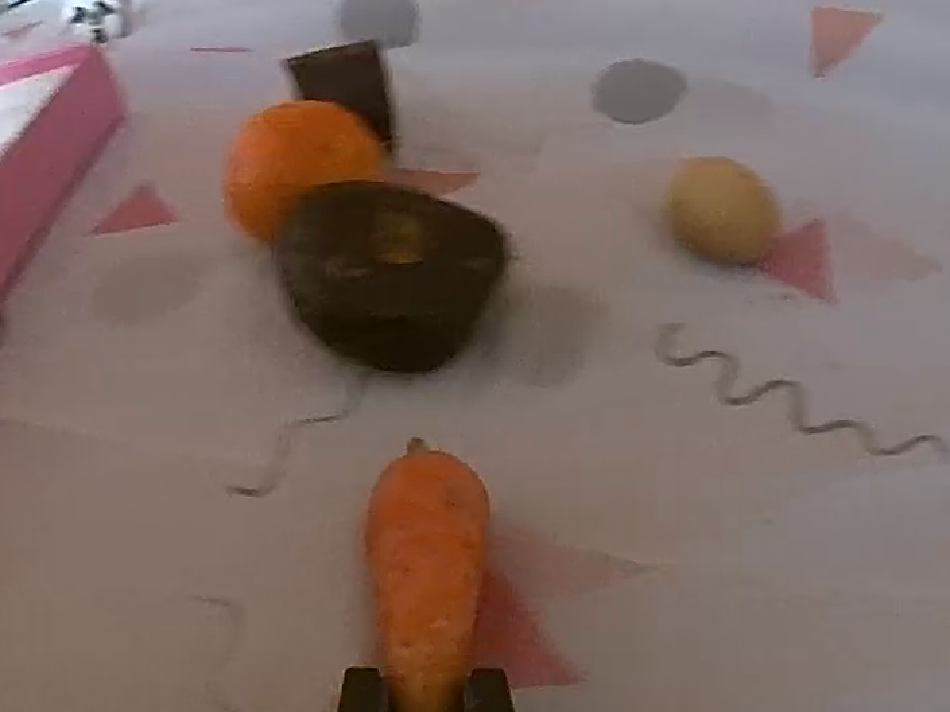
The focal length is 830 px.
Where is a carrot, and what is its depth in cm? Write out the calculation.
Position in the image: (427, 556)
Edge pixels: (372, 622), (479, 622)
Size in pixels = 479 - 372 = 107 px
Real size ~ 1.7 cm
Depth = focal length * real size / size in pixels = 830 * 1.7 / 107 = 13.2 cm
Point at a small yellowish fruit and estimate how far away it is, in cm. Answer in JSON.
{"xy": [724, 209], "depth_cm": 18.0}
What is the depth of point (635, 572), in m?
0.14
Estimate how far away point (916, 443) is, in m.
0.15
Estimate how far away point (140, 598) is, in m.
0.15
